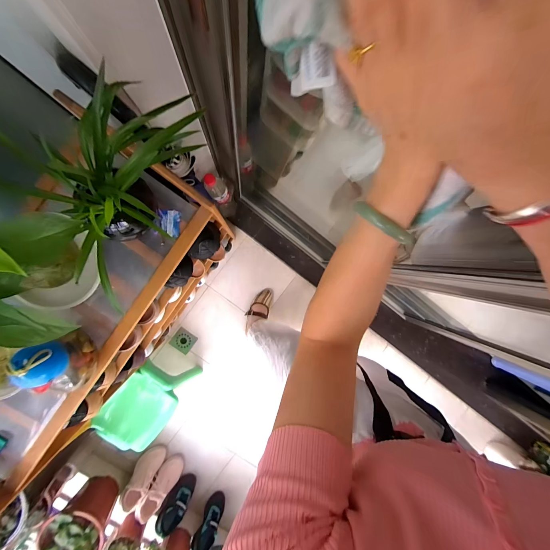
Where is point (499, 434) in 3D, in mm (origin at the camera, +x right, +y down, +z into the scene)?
(1194, 846, 1400)

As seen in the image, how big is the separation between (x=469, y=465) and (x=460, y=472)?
1.7 cm

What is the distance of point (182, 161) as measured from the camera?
0.529 meters

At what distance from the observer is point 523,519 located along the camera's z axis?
0.643 ft

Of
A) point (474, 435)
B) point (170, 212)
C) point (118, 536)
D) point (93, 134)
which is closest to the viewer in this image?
point (93, 134)

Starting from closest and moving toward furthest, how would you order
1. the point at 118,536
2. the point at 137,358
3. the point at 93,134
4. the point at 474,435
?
the point at 93,134
the point at 137,358
the point at 118,536
the point at 474,435

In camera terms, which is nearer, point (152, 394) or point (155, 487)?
point (152, 394)

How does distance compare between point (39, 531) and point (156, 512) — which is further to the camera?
point (156, 512)

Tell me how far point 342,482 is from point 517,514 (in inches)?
5.03

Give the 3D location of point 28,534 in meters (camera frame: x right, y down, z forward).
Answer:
(-0.840, 0.886, 0.900)

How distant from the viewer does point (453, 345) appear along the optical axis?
1.326 m

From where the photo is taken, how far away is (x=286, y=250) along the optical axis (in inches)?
48.09

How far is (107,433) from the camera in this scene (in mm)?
957

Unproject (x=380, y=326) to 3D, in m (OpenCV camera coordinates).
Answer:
(0.524, 0.257, 1.307)

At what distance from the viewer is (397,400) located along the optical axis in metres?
0.548

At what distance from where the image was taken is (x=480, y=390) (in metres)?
1.406

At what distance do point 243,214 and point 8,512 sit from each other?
118.7 cm

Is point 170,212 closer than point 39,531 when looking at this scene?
Yes

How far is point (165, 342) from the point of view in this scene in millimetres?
1210

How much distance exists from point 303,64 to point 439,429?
0.557 meters

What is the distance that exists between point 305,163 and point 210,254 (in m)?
0.770

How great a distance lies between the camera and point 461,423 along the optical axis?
1.404m

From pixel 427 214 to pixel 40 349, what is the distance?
1.622 ft
